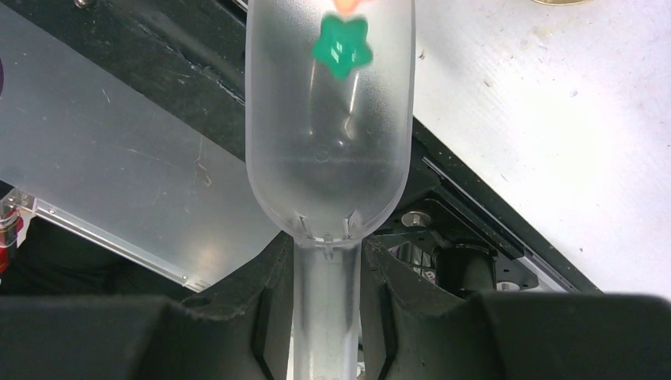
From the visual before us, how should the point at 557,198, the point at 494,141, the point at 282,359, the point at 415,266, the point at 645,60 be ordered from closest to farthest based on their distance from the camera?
the point at 282,359 < the point at 645,60 < the point at 494,141 < the point at 557,198 < the point at 415,266

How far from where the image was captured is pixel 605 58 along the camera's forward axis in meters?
0.210

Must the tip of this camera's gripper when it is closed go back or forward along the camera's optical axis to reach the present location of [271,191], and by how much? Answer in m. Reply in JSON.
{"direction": "back", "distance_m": 0.030}

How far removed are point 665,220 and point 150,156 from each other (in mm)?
510

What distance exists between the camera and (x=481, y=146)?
0.921 ft

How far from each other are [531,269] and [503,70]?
26.2 centimetres

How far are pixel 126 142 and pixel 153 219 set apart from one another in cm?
16.5

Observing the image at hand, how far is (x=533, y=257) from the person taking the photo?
38.0cm

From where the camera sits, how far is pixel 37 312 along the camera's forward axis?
0.032 meters

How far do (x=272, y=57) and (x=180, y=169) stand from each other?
0.325 metres

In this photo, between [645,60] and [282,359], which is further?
[645,60]

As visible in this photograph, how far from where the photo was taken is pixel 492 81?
0.779 feet

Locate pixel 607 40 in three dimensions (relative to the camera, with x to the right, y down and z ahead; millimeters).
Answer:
(164, -89, 202)

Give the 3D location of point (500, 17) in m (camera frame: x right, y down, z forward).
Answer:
(0.102, -0.104, 0.206)

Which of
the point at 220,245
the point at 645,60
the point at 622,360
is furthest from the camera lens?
the point at 220,245

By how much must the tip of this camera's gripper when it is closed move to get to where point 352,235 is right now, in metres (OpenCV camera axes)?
(0.010, -0.002, -0.029)

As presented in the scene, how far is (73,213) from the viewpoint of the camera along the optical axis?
0.560 meters

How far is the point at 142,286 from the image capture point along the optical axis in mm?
902

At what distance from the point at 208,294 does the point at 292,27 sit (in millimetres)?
85

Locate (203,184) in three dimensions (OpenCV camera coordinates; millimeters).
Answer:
(-154, -7, 409)

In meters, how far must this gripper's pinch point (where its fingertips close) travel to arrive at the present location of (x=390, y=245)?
0.269

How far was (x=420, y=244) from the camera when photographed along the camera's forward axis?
1.300 ft

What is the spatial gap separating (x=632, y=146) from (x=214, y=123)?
34.4 centimetres

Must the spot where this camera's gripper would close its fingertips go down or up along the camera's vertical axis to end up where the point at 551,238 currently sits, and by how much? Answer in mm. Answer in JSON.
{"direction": "down", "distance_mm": 31}

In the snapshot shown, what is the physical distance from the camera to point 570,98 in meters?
0.233

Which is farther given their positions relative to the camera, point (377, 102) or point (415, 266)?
point (415, 266)

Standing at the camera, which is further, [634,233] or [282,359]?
[634,233]
